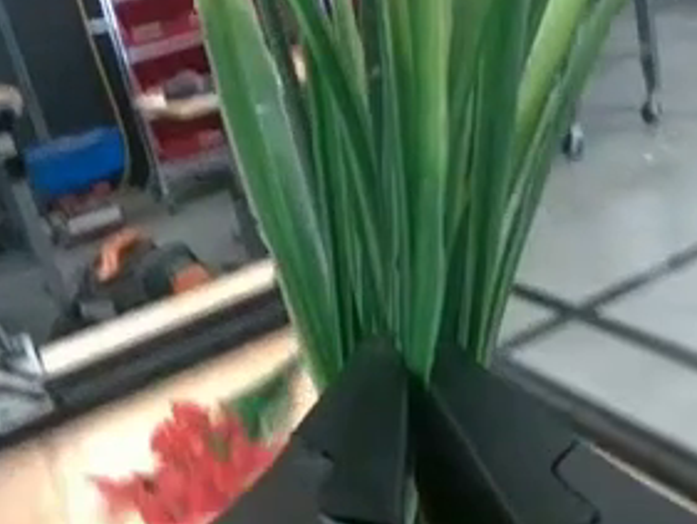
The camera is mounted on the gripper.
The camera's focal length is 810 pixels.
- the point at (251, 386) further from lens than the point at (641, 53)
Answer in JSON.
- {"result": false}
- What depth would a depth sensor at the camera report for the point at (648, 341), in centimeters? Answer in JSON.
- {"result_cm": 230.4}
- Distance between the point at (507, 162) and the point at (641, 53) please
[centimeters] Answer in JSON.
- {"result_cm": 494.0}
